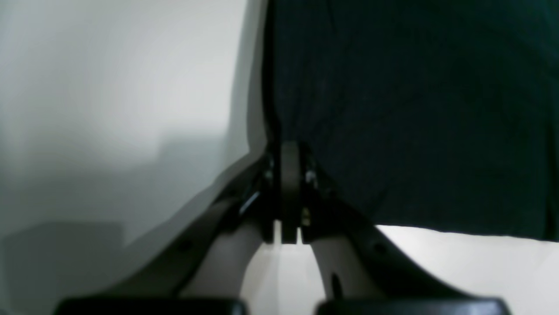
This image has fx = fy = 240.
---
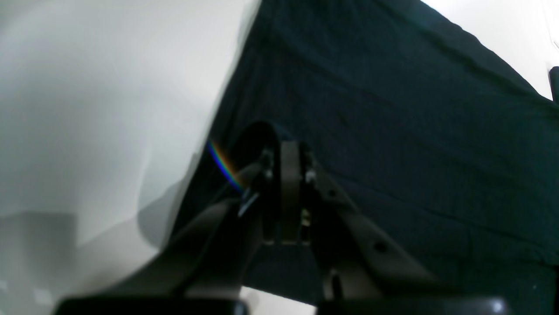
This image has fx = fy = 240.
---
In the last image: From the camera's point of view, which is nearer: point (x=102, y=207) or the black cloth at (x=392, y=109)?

point (x=102, y=207)

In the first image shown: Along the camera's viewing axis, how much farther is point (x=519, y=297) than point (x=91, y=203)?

approximately 5.0 centimetres

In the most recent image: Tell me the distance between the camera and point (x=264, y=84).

approximately 19.1 centimetres

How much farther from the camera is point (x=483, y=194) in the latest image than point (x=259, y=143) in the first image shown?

12.7 centimetres

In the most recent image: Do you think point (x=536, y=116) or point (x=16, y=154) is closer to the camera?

point (x=16, y=154)

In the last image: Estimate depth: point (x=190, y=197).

approximately 15.8 centimetres

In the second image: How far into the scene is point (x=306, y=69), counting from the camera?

approximately 21.3 centimetres

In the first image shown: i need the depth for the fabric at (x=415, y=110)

approximately 14.1 centimetres

